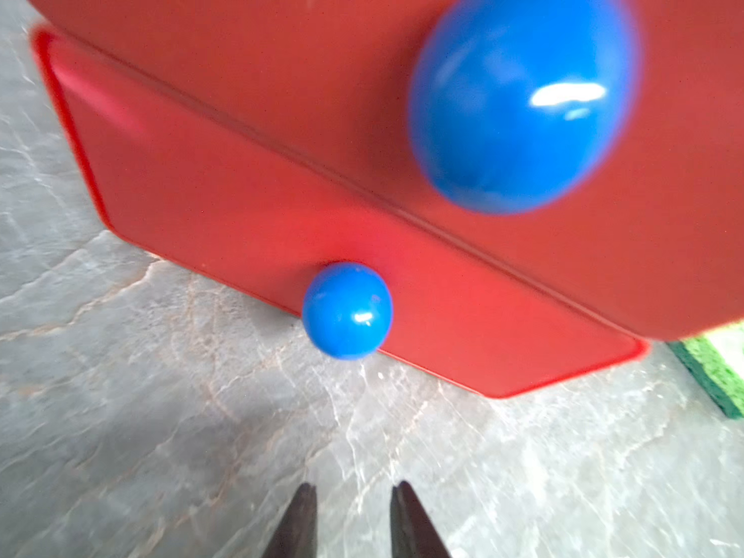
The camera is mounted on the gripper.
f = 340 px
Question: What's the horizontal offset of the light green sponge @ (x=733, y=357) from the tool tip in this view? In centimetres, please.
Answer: Just about 27.0 cm to the right.

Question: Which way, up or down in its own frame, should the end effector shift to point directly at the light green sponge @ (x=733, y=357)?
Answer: Move the gripper down.

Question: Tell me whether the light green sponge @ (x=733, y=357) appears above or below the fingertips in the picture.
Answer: In the picture, the light green sponge @ (x=733, y=357) is above the fingertips.

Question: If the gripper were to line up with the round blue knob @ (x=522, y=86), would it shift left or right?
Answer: I'm going with right.

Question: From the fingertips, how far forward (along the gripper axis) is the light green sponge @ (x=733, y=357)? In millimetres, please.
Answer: About 135 mm, forward only.

